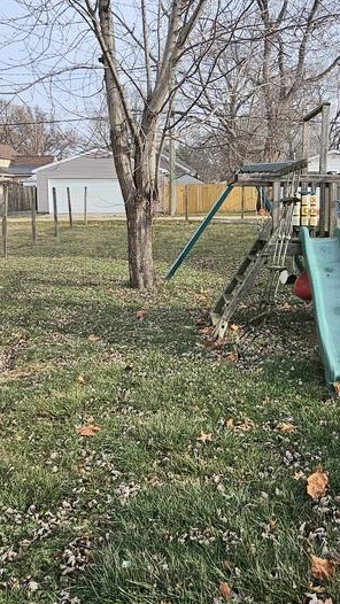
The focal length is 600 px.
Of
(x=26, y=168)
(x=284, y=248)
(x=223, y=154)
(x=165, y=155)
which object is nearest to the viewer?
(x=284, y=248)

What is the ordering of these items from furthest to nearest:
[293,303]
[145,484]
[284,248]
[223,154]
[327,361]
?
[223,154]
[293,303]
[284,248]
[327,361]
[145,484]

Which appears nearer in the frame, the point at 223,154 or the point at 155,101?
the point at 155,101

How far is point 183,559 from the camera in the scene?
8.48 feet

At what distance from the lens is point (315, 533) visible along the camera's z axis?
270 cm

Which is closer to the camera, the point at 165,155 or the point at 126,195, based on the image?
the point at 126,195

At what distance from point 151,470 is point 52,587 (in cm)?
94

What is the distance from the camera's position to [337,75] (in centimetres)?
2105

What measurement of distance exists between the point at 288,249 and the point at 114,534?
3909 millimetres

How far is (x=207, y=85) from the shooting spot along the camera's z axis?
7784 mm

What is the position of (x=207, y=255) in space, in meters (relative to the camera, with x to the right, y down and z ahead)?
(0.82, -1.04, 12.74)

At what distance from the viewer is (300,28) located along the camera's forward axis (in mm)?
6970

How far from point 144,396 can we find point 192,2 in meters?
4.87

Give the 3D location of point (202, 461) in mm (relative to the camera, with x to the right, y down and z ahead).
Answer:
(191, 855, 3400)

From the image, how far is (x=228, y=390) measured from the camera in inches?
174

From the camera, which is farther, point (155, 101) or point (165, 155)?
point (165, 155)

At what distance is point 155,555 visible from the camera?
2626 mm

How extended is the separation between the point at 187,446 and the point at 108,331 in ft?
9.28

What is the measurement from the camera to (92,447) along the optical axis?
3669 millimetres

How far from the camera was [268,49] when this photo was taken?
828cm

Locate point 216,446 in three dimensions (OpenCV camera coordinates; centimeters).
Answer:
(28, 82, 359)

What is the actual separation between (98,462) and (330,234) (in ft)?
13.1

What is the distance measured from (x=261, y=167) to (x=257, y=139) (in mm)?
6297
